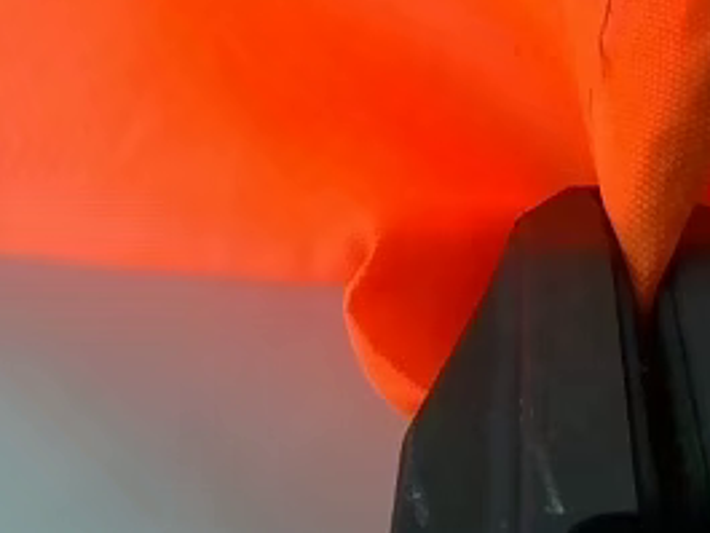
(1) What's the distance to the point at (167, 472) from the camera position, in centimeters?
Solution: 12.9 cm.
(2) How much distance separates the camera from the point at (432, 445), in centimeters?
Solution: 6.7 cm.
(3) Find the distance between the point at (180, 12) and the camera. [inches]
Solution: 5.6 in.
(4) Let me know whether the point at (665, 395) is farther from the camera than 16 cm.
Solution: No.
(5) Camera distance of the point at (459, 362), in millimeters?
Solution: 71 mm.
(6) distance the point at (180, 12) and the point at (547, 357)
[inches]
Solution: 3.6 in.
